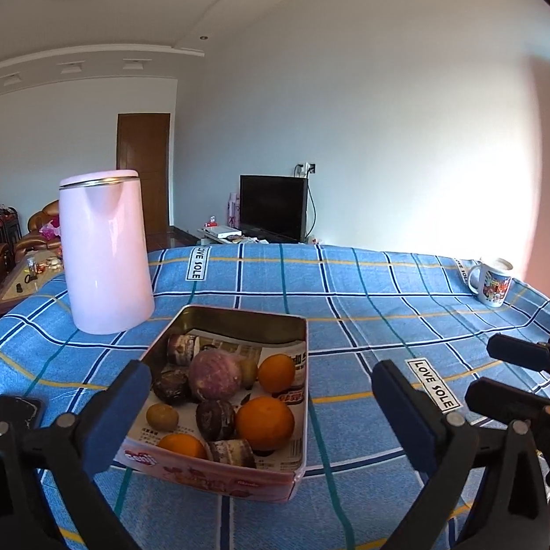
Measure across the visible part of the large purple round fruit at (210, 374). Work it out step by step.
Real size ≈ 4.6 cm
Opposite edges: (188, 374), (241, 374)
Size in the image = 241 - 188 = 53 px
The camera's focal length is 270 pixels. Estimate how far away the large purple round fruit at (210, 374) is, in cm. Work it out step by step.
Distance = focal length × real size / size in the image = 270 × 4.6 / 53 = 23.4 cm
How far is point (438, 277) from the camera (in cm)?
51.5
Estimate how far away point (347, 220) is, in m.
1.619
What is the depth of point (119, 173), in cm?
28.2
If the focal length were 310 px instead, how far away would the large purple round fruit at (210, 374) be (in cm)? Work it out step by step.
Distance = focal length × real size / size in the image = 310 × 4.6 / 53 = 26.9 cm
